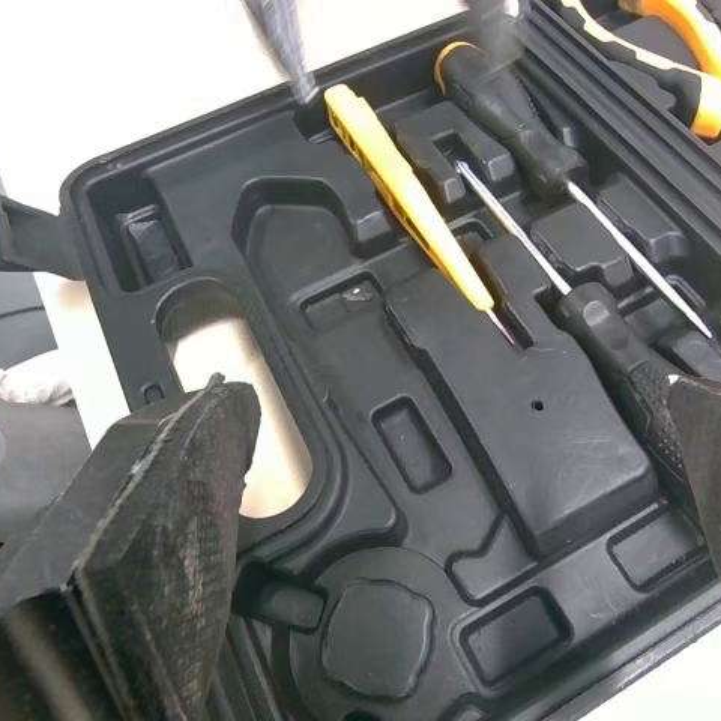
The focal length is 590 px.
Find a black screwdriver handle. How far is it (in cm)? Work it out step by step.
Pixel: (634, 371)
Edges: (618, 407), (674, 369)
Span in the image = √((674 - 618)² + (407 - 369)²) = 68 px
Actual span ≈ 1.9 cm
Distance from the camera = focal length · actual span / span in the image = 590 · 1.9 / 68 = 16.5 cm
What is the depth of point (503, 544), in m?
0.154
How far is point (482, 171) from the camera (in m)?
0.213
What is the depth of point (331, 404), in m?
0.171
